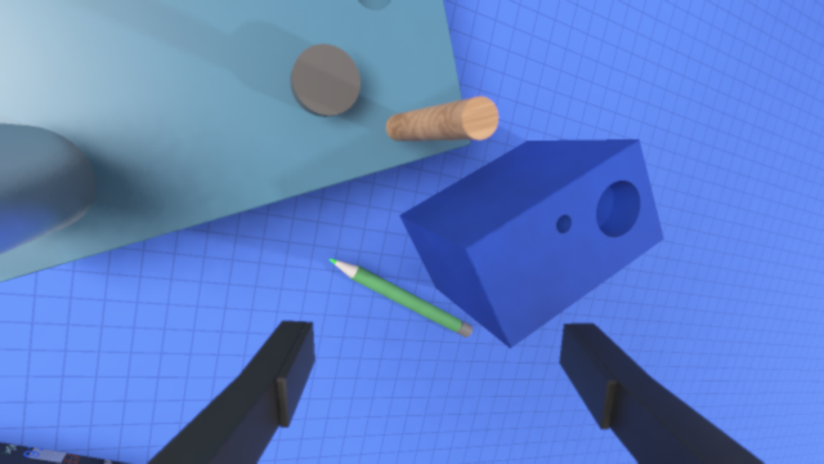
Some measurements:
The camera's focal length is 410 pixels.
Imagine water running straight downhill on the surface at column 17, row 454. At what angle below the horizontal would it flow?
90°

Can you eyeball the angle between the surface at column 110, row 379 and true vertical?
90°

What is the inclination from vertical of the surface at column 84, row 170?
0°

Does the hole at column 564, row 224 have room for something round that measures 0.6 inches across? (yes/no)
No

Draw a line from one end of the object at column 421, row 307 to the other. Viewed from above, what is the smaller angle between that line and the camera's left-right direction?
33°

